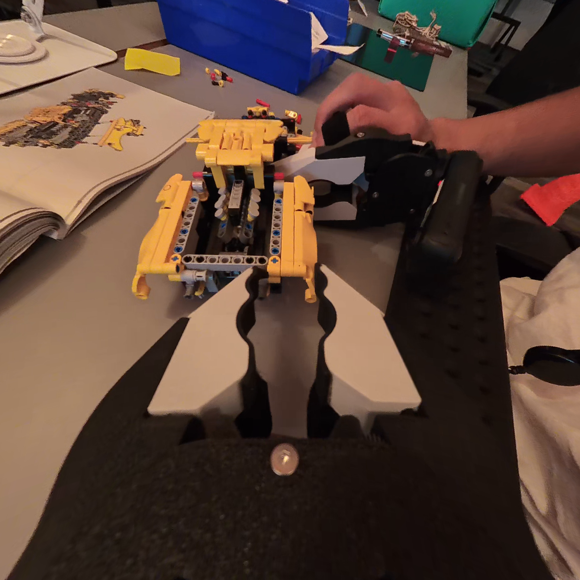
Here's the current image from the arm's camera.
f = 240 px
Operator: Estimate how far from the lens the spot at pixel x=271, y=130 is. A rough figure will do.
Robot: 19 centimetres
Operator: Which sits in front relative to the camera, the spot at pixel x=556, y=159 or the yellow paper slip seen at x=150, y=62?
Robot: The spot at pixel x=556, y=159
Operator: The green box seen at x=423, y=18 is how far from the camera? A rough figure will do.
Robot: 93 centimetres
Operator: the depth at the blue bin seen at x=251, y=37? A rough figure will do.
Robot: 39 centimetres
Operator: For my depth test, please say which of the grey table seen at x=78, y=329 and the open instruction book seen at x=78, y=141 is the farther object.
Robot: The open instruction book
